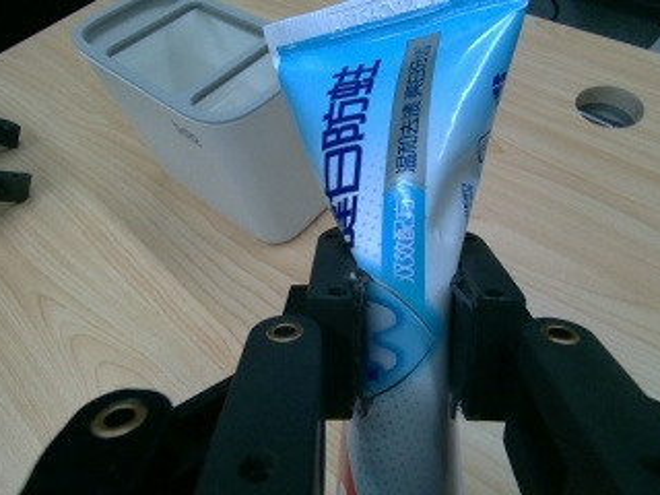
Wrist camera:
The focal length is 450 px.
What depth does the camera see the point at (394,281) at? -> 84 mm
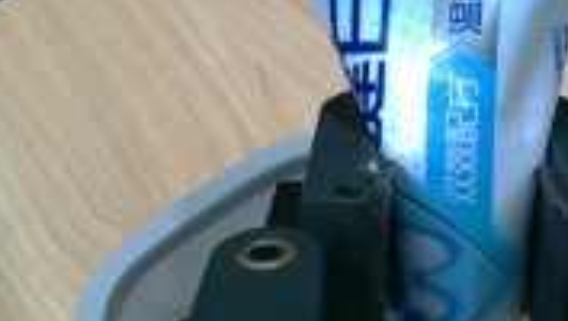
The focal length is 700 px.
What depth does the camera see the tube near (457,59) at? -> 79 mm
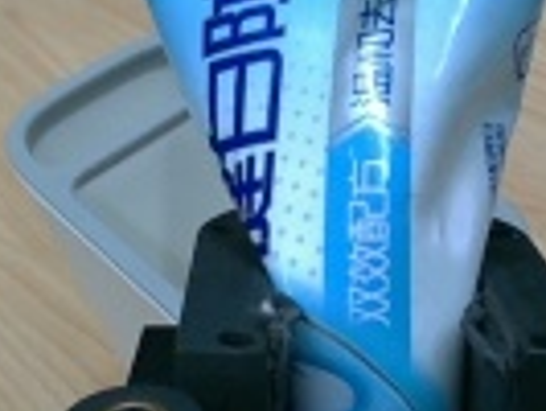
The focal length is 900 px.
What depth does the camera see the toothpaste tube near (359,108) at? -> 85 mm
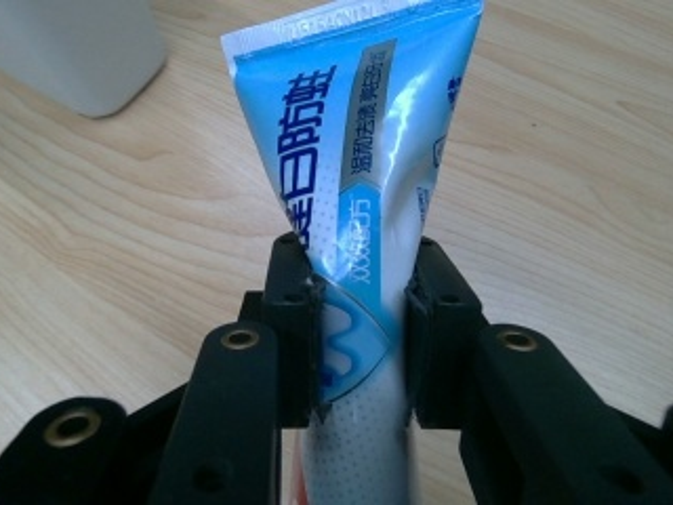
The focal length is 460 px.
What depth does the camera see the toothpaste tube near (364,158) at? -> 84 mm
